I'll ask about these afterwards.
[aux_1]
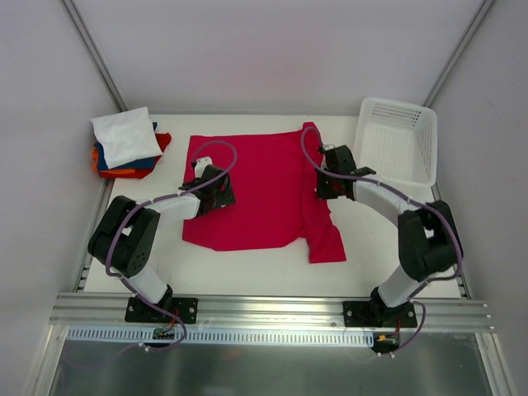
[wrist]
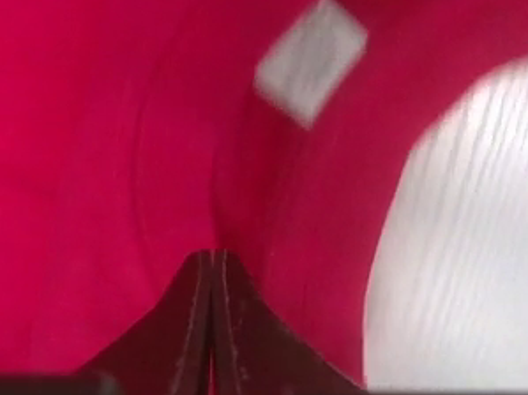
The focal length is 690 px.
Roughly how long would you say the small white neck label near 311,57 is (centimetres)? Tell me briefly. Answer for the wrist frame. Looks like 3.0 centimeters.
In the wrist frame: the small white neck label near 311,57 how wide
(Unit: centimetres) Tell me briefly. I'd say 1.9 centimeters.
